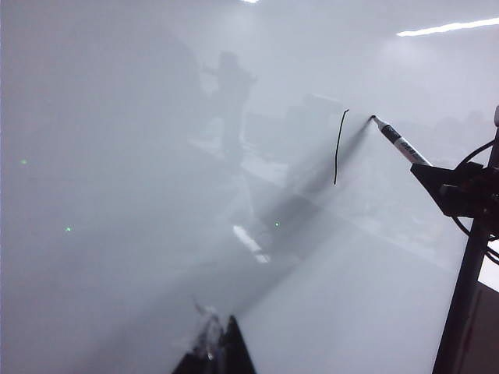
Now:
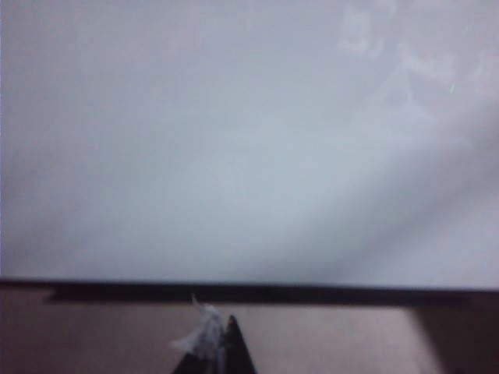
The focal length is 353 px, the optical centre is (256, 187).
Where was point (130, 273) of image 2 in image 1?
out of view
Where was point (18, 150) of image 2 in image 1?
out of view
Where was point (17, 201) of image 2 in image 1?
out of view
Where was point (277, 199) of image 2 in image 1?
out of view
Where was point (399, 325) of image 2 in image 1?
out of view
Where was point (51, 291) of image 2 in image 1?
out of view
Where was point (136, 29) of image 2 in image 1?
out of view
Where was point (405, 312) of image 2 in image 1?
out of view
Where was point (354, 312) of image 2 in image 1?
out of view
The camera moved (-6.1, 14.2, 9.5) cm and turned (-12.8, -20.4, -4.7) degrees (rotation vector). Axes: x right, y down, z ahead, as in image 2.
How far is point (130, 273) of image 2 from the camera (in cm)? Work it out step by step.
In image 1: out of view, so can't triangulate
Estimated depth ≈ 49.9 cm
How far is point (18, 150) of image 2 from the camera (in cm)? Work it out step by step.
In image 1: out of view, so can't triangulate
Estimated depth ≈ 41.4 cm
